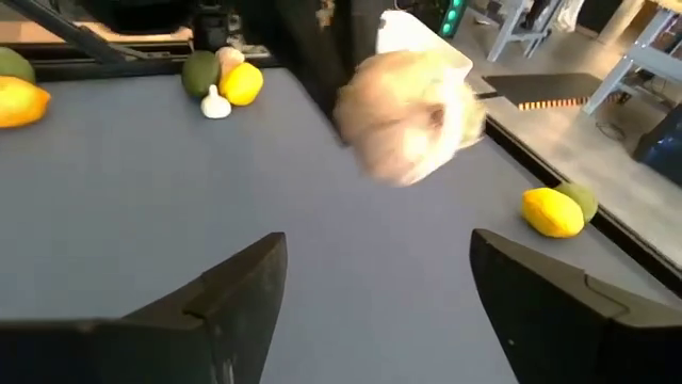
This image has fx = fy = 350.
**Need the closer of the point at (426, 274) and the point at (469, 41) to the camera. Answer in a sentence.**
The point at (426, 274) is closer to the camera.

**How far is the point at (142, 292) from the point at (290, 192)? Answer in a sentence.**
I'd say 6.9 in.

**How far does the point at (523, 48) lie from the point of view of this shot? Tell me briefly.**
Looks like 145.5 in.

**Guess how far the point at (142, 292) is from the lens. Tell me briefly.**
11.4 in from the camera.

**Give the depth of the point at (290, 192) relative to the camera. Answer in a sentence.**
It's roughly 15.7 in from the lens.

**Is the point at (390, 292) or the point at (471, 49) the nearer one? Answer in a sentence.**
The point at (390, 292) is in front.

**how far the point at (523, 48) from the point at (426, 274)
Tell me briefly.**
Best guess: 164.5 in.

